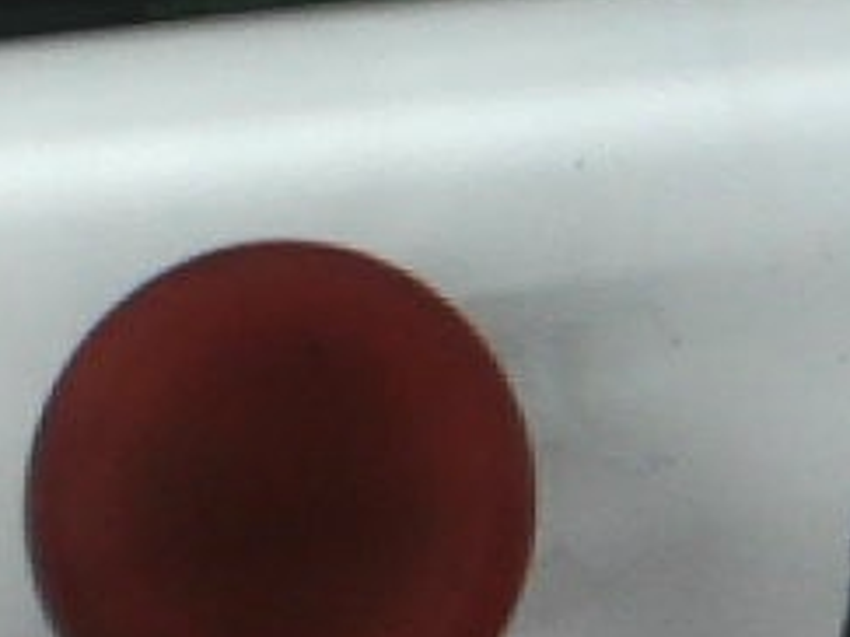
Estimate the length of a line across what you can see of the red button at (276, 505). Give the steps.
Real span: about 3.8 cm
Endpoints: (29, 505), (533, 505)
Span in the image = 533 - 29 = 504 px
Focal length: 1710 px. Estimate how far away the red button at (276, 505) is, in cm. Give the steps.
Depth = focal length * real span / span in the image = 1710 * 3.8 / 504 = 12.9 cm
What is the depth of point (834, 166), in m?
0.211
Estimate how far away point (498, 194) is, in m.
0.209
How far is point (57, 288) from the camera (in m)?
0.206
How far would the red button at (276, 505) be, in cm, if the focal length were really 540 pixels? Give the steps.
Depth = focal length * real span / span in the image = 540 * 3.8 / 504 = 4.1 cm
